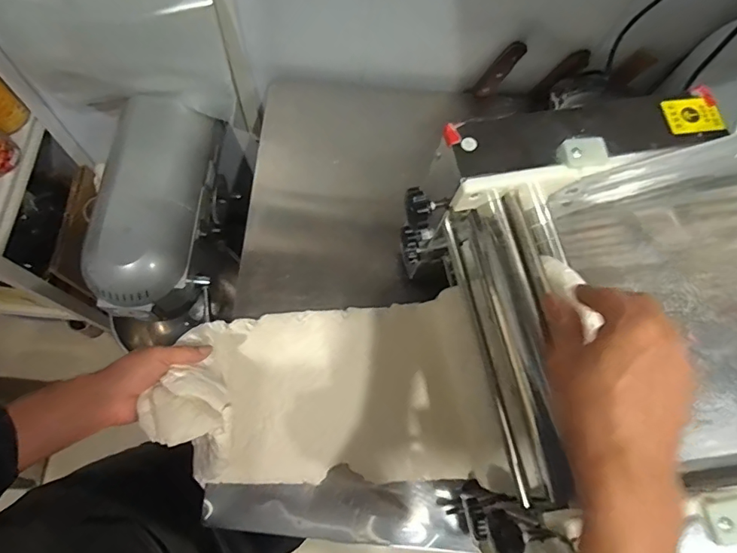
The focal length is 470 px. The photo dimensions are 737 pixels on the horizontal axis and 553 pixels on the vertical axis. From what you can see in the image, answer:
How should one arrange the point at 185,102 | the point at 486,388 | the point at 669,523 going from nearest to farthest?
the point at 669,523
the point at 486,388
the point at 185,102

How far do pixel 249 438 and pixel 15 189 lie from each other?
80.2cm

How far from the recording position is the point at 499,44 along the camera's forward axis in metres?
0.858

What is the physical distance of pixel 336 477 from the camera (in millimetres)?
710

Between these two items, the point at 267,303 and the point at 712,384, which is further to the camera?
the point at 267,303

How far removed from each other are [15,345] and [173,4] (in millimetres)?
1424

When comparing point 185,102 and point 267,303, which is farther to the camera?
point 185,102

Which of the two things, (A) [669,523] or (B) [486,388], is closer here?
(A) [669,523]

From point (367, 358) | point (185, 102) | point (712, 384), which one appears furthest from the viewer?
point (185, 102)

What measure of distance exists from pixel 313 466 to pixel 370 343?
7.83 inches

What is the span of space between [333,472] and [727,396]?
493 millimetres

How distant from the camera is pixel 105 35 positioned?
0.726m

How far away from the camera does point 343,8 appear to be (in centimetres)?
80.2

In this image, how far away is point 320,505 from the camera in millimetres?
700

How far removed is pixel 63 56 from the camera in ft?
2.590

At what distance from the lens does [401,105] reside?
101.5 cm

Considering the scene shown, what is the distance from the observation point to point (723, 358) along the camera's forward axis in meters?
0.483

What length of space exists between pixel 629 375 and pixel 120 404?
0.497 metres

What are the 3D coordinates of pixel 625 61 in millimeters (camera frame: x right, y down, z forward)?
(442, -373, 867)

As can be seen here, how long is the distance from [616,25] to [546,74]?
121mm

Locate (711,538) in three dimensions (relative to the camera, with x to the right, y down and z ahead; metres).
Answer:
(0.267, 0.207, 0.400)

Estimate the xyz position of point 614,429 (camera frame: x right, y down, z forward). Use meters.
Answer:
(0.150, 0.094, 0.308)

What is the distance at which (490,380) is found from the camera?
0.575 meters
